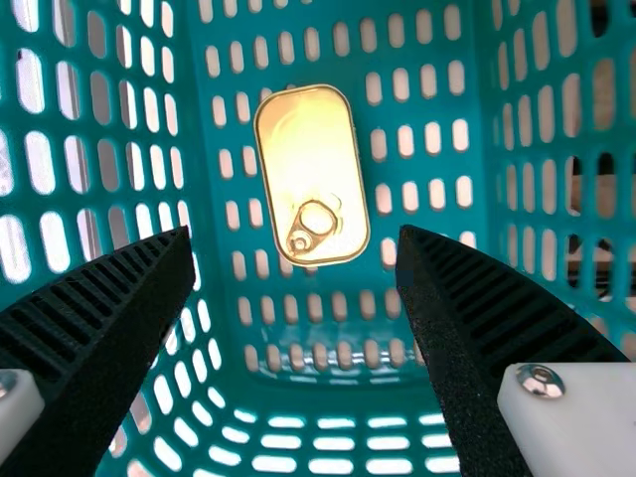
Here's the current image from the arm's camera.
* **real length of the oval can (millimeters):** 104
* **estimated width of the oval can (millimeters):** 58
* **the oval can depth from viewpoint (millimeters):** 226
